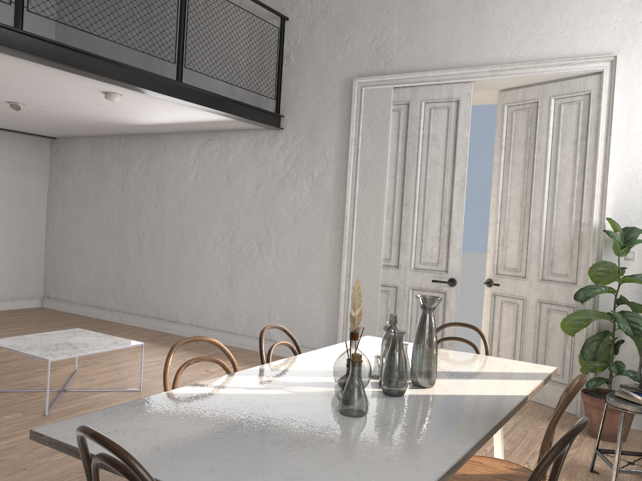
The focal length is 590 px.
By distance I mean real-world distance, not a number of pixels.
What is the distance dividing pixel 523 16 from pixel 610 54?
0.83 m

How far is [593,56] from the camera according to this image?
4.77m

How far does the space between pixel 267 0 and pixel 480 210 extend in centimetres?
4168

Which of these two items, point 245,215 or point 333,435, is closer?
point 333,435

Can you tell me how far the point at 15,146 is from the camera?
8155mm

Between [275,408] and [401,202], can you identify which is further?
[401,202]

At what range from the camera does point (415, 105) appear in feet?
18.5

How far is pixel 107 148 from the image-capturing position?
793 cm

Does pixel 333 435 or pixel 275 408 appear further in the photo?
pixel 275 408

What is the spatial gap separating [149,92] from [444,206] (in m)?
2.79

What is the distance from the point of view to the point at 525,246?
5.35 m

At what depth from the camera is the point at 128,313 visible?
25.2 feet

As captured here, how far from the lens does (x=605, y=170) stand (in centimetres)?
475

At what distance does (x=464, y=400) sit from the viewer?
234cm

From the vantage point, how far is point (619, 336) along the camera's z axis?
15.4 ft

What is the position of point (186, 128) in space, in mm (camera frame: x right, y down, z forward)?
(-1565, -1298, 6869)

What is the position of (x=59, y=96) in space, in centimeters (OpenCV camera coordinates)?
(-239, -131, 539)

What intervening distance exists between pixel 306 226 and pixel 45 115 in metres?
3.14

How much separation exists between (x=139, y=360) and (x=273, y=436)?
4.37 m

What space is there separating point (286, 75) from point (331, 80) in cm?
59

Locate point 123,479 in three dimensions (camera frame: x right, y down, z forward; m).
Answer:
(-1.07, 1.29, 3.19)

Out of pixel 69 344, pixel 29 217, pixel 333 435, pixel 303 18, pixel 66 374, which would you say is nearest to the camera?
pixel 333 435

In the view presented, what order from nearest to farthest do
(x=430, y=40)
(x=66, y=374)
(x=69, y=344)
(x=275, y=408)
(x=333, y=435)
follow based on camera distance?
(x=333, y=435) → (x=275, y=408) → (x=69, y=344) → (x=66, y=374) → (x=430, y=40)
